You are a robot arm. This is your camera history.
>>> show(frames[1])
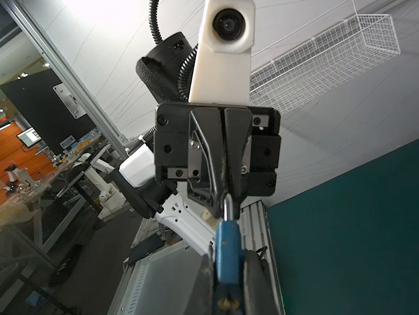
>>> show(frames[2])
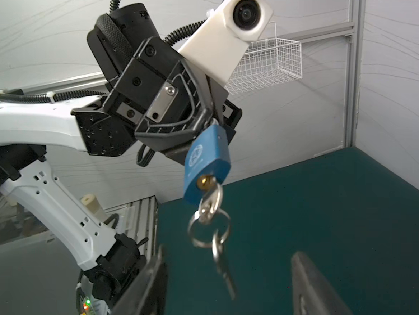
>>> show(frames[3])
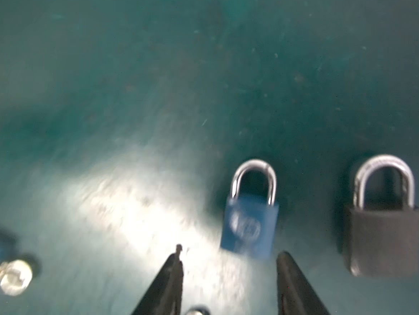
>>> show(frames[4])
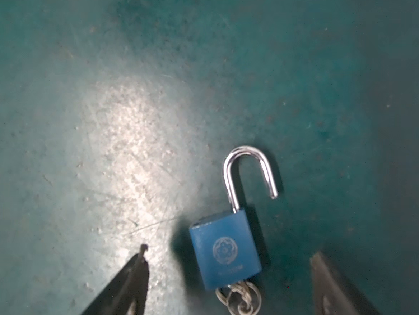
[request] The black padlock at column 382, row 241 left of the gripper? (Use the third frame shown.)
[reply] No.
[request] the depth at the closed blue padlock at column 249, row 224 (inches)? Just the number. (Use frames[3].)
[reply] 4.4
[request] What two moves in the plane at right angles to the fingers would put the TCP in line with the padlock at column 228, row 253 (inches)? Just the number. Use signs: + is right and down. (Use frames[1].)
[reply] (0.0, -0.5)
